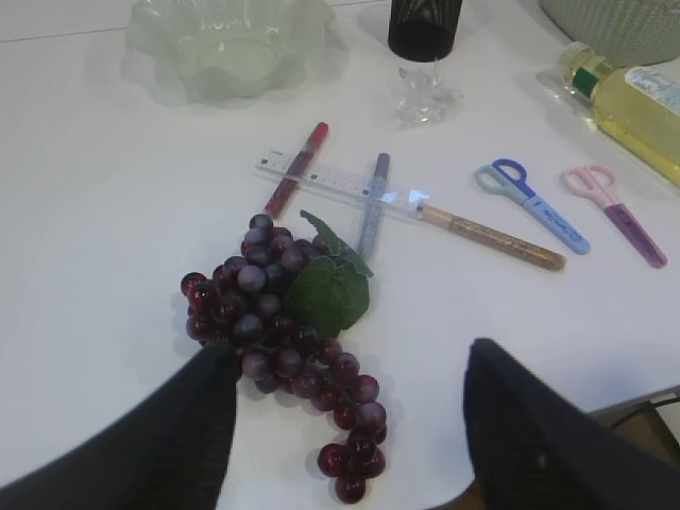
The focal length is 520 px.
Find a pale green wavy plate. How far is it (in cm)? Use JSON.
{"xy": [228, 44], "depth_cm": 62.6}
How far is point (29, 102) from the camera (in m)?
0.548
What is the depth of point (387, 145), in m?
0.524
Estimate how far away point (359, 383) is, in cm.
33.1
